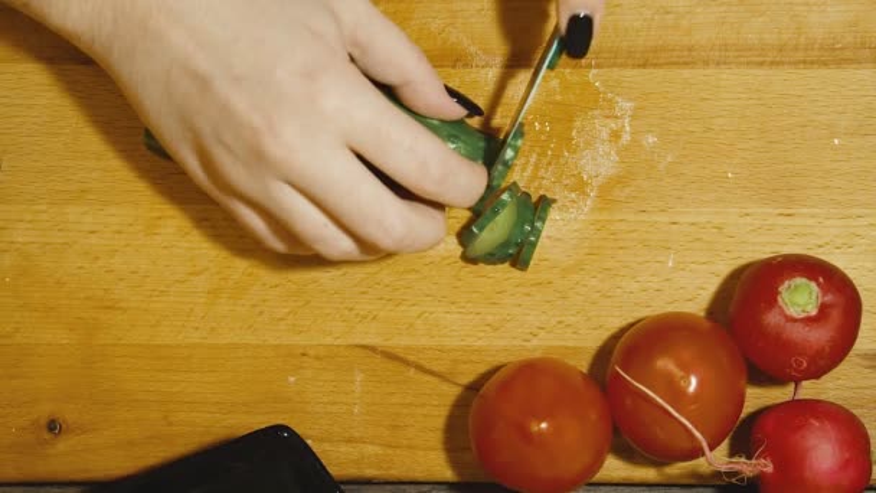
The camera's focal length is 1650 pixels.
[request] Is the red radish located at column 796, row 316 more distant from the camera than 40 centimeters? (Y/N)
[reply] Y.
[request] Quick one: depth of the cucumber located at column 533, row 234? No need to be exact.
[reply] About 65 centimeters.
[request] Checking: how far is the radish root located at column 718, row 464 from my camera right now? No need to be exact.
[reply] Looks like 62 centimeters.
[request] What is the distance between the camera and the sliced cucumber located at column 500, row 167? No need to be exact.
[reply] 63 centimeters or so.
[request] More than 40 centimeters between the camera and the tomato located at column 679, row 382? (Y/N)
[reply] Y.
